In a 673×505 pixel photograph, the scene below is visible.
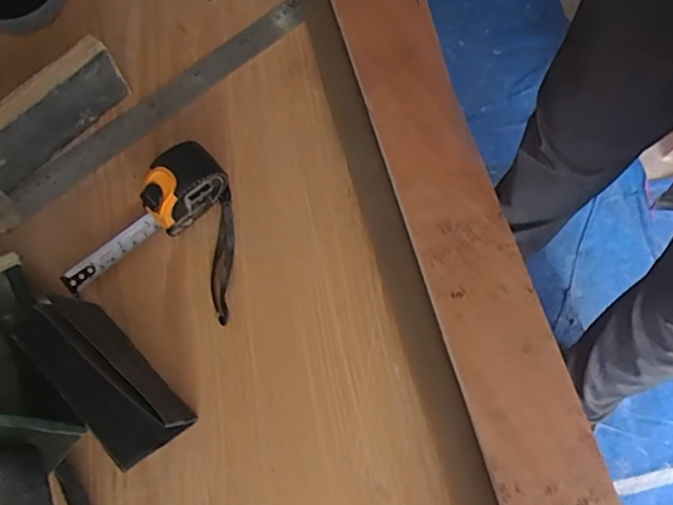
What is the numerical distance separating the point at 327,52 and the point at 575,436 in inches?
13.69

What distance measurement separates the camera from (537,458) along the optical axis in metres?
0.359

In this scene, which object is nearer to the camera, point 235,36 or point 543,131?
point 235,36

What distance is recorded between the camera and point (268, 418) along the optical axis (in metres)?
0.381

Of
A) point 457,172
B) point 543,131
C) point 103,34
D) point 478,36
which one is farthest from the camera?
point 478,36

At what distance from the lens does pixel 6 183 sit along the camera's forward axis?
417 mm

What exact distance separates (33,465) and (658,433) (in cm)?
104.3

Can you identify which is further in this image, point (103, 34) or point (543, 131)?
point (543, 131)

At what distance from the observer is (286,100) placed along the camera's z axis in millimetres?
461

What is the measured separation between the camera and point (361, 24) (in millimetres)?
467

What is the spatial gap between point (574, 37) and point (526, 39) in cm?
73.0

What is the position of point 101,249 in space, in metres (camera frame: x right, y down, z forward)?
(-0.176, -0.003, 0.401)

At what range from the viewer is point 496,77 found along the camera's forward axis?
1.263 m

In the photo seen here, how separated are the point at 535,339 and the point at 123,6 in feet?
1.452

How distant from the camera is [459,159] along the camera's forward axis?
0.431 m

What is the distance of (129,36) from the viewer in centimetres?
47.7

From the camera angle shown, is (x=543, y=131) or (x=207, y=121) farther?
(x=543, y=131)

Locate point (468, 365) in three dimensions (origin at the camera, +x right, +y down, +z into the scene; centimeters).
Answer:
(8.8, 7.6, 38.1)

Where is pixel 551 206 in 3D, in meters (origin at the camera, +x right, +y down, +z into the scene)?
(0.309, -0.066, 0.828)

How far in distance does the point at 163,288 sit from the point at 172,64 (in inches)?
7.71

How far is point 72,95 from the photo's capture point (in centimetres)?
40.9

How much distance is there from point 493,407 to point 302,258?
0.168m

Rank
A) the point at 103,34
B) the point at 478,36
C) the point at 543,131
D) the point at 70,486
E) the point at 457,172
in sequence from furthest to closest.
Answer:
the point at 478,36 > the point at 543,131 > the point at 103,34 > the point at 457,172 > the point at 70,486
